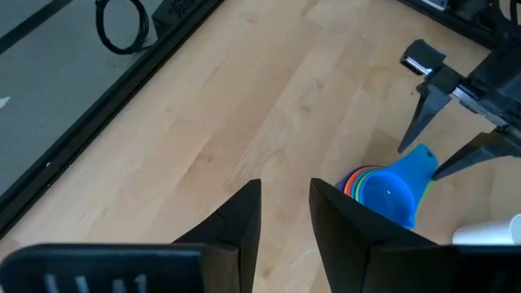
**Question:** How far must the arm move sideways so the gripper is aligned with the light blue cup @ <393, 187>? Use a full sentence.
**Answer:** Compared with the fingertips, the light blue cup @ <393, 187> sits off to the side by 0.127 m right.

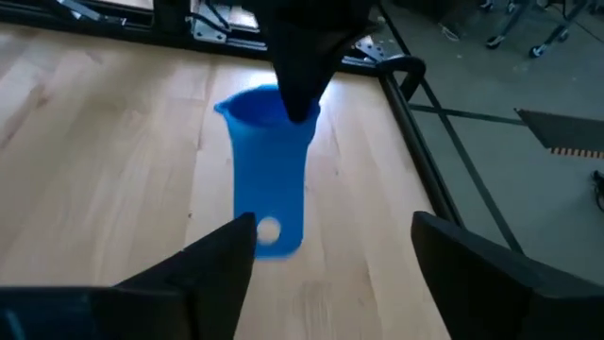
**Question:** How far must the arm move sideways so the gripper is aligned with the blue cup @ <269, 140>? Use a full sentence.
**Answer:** Compared with the fingertips, the blue cup @ <269, 140> sits off to the side by 0.029 m left.

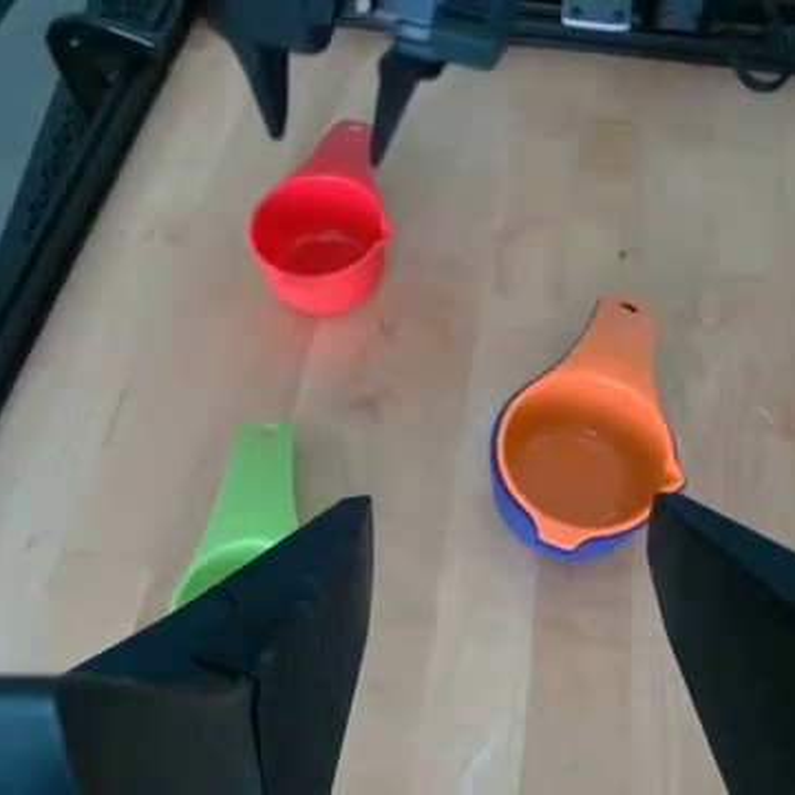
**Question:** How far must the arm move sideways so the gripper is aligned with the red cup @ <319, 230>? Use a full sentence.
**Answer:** Compared with the fingertips, the red cup @ <319, 230> sits off to the side by 0.096 m left.

